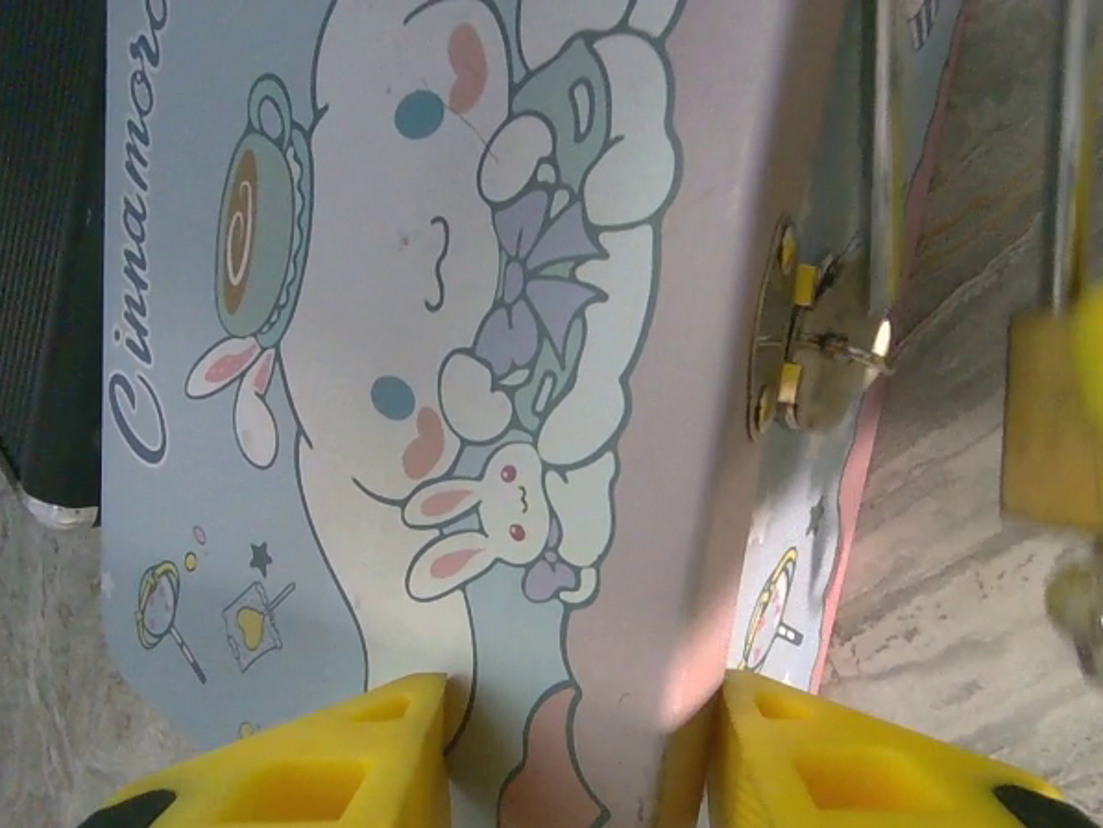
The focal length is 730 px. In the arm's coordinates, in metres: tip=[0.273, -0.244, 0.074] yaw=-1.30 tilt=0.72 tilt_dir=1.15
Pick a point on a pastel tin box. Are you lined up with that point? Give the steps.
Pastel tin box: pixel (433, 370)
Where the gripper would land, going straight down: (570, 712)
Gap right in the picture: about -0.013 m
Gap up in the picture: about 0.044 m
Picture right, in the arm's axes = (cos(yaw), sin(yaw)) = (cos(-1.30), sin(-1.30)) = (0.267, -0.964)
Picture up, in the arm's axes = (-sin(yaw), cos(yaw)) = (0.964, 0.267)
Move = gap right * picture right + gap up * picture up = -0.013 * (0.267, -0.964) + 0.044 * (0.964, 0.267) = (0.039, 0.024) m
New position = tip + move = (0.273, -0.244) + (0.039, 0.024) = (0.312, -0.220) m
Length of the move = sqrt(0.039^2 + 0.024^2) = 0.046 m
Lined up (within 0.02 m)? 0.046 >= 0.02, so no
